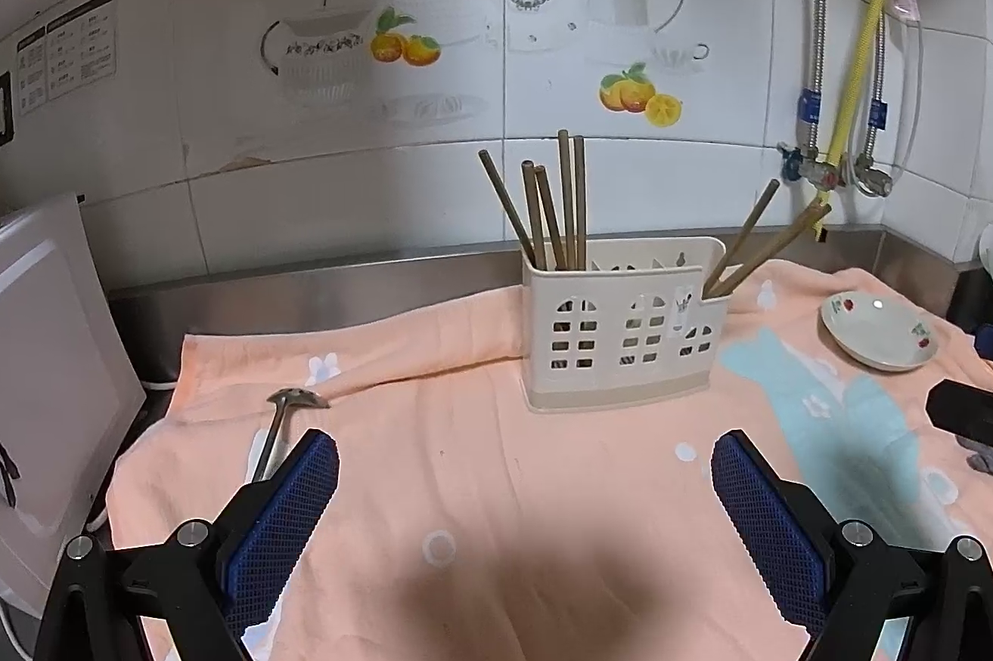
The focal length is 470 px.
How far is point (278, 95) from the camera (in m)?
0.363
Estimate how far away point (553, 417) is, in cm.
41.7
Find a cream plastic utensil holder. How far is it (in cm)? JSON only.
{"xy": [623, 331], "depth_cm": 39.1}
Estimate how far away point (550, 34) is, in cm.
39.9
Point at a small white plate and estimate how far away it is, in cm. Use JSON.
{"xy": [888, 335], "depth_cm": 50.4}
